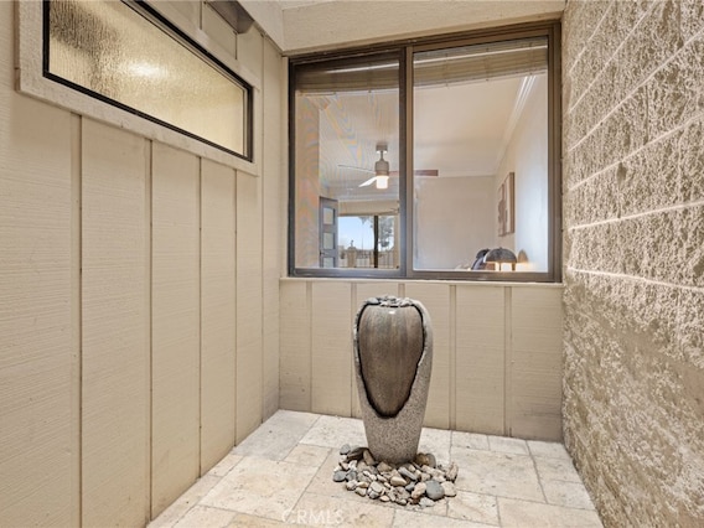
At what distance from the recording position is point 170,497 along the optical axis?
158cm

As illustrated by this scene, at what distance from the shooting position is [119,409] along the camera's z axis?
4.47 ft

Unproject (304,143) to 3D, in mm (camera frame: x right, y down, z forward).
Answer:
(-314, -793, 2662)

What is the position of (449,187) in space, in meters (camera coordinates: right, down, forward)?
(0.59, -0.47, 2.49)

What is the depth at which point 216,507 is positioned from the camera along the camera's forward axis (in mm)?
1561

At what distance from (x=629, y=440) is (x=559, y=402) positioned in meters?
0.93

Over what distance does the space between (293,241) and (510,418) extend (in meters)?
1.63

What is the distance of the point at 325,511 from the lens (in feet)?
5.08

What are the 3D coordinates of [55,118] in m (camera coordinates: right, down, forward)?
(-0.83, -0.41, 1.13)

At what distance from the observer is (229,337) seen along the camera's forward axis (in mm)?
2002

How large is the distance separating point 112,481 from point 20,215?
893mm

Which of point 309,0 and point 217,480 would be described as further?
point 309,0

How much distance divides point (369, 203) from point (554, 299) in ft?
3.84

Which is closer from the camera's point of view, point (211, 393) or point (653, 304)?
point (653, 304)

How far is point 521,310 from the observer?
86.5 inches

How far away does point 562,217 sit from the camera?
2.15 meters

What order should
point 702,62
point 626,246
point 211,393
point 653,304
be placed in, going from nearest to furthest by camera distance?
point 702,62
point 653,304
point 626,246
point 211,393

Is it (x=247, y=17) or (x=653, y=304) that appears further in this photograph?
(x=247, y=17)

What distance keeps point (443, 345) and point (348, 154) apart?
1348 millimetres

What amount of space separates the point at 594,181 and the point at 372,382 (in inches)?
48.2

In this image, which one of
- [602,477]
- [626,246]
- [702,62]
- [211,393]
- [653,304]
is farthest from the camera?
[211,393]

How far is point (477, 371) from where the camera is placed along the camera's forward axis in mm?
2259

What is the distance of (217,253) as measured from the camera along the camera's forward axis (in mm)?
1898
